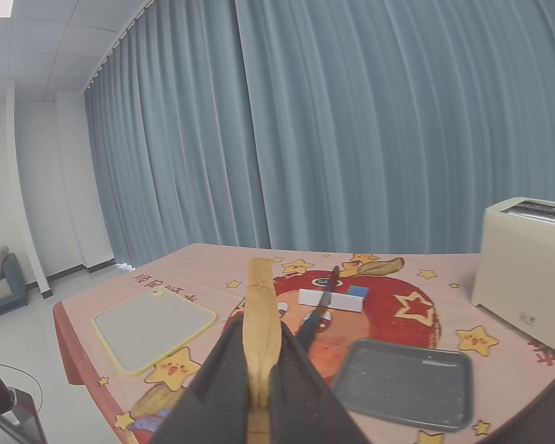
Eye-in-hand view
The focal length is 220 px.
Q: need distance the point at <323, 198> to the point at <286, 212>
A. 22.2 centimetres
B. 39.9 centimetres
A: A
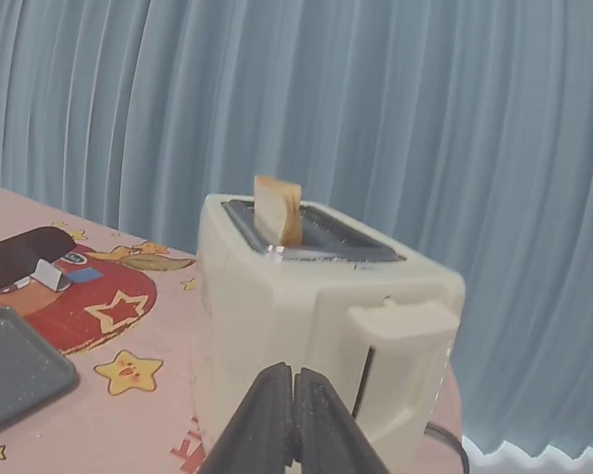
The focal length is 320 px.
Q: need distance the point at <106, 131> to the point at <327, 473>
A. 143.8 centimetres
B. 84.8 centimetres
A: A
